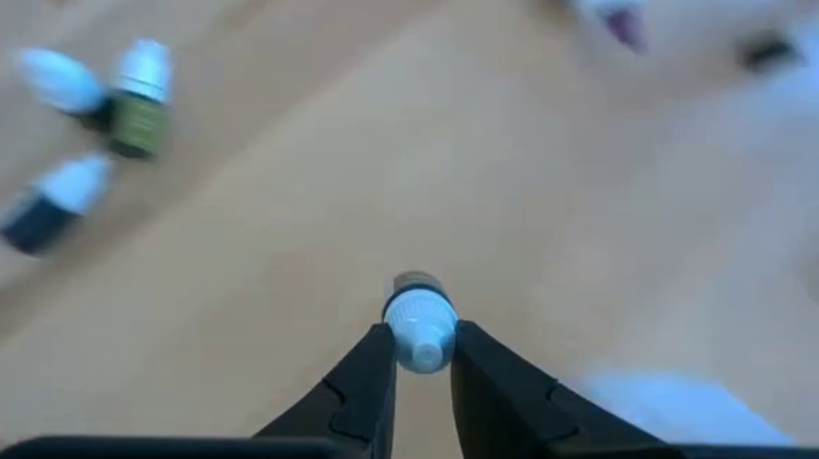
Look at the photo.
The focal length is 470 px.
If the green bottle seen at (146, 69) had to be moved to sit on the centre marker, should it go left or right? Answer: right
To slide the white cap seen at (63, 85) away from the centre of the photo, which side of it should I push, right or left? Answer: right
